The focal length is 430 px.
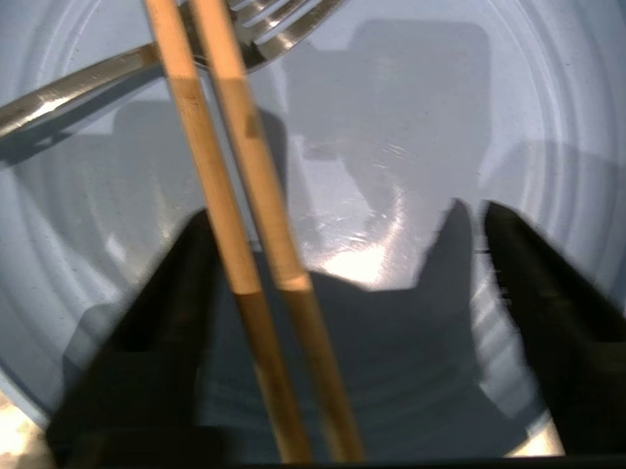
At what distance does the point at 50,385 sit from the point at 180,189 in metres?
0.063

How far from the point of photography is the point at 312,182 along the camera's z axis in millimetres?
133

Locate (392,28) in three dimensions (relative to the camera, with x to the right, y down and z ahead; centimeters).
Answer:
(2.6, -6.7, 13.6)

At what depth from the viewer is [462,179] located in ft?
0.442

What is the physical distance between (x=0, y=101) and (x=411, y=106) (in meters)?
0.121

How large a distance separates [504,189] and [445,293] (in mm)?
39

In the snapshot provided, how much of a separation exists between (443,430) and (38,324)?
0.119 metres

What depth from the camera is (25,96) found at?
116mm

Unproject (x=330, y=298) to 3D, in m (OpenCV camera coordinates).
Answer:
(0.005, 0.020, 0.132)

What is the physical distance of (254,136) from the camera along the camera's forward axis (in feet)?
0.357

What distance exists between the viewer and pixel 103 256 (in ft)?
0.416

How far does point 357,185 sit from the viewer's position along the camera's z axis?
13.4 cm

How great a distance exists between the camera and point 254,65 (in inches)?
5.10

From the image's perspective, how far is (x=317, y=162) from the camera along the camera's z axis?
0.438 ft

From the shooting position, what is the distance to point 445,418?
12.2 cm

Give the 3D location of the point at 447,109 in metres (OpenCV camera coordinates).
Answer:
(0.044, -0.041, 0.136)

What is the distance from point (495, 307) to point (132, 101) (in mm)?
129

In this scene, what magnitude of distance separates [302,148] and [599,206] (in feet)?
0.305
